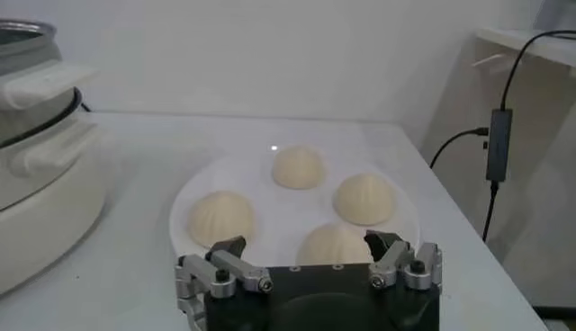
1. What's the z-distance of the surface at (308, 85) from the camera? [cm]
roughly 64.8 cm
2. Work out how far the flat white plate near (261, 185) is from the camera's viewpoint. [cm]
roughly 45.4 cm
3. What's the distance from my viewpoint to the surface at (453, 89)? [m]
roughly 0.643 m
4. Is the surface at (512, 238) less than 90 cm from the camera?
yes
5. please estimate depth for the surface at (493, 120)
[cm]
roughly 45.9 cm
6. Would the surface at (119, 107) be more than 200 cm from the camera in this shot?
no
